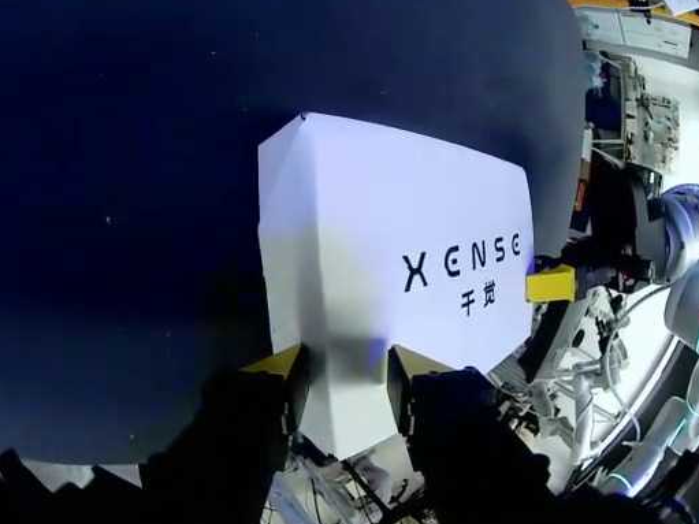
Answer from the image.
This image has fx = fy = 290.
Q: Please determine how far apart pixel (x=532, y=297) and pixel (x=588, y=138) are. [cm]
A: Just about 396.4cm.
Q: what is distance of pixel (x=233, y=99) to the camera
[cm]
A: It's roughly 10.5cm from the lens.
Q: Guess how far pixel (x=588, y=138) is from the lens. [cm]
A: Roughly 244.8cm.
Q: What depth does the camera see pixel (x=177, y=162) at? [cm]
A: 10.2cm or so.
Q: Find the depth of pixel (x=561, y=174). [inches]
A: It's 14.8in away.
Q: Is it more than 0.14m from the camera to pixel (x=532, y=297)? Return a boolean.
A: True
